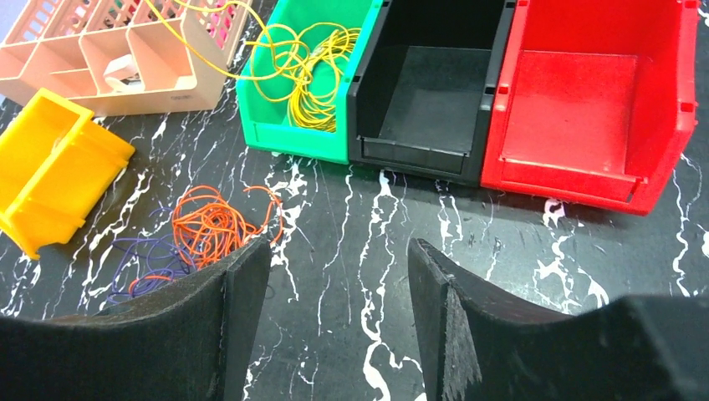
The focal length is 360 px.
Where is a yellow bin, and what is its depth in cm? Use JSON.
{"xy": [65, 158], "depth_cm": 40.6}
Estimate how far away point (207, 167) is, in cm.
43.3
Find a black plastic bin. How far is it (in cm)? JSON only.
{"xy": [424, 83], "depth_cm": 38.8}
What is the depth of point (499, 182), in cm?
29.3
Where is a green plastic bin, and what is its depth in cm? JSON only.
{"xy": [272, 135], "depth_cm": 37.1}
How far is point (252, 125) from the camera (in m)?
0.373
